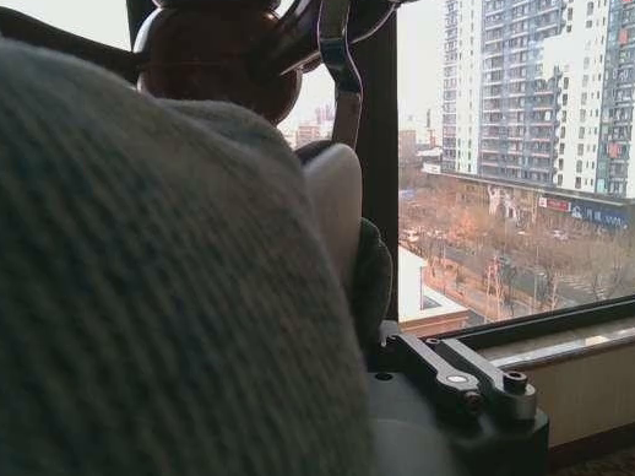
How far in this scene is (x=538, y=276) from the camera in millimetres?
1541

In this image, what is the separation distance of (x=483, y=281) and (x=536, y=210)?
274mm

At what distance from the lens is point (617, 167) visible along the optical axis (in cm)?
152.9

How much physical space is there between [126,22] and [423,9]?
28.52 inches

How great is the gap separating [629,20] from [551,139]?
430mm

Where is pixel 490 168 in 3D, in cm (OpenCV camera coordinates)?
(50.7, -20.3, 138.7)

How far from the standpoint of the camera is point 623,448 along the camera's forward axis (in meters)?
1.531

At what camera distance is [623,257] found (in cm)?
163.3

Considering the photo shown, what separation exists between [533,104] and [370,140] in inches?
20.82

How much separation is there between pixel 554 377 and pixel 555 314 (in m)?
0.228

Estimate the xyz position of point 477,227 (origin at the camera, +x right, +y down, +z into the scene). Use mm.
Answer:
(477, -32, 1425)

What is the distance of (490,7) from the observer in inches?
49.69

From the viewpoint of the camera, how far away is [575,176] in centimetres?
148.7

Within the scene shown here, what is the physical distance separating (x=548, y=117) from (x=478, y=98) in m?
0.253

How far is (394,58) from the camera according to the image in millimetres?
1192

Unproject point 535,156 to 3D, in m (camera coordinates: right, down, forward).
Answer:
(0.654, -0.245, 1.424)

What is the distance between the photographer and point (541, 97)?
138.0 cm

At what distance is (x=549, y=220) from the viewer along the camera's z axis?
150.0cm
